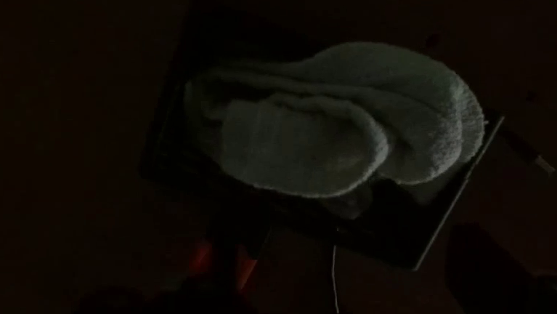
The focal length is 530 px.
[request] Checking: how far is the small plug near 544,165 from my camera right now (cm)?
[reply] 37.6 cm.
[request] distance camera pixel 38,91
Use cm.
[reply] 33.9 cm.
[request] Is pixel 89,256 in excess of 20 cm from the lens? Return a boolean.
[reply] True
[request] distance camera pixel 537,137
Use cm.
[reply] 37.2 cm.
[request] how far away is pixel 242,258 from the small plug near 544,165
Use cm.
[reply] 21.7 cm.
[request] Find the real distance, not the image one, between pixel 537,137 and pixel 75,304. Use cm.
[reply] 35.4 cm.
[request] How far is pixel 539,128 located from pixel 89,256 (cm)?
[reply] 32.7 cm.
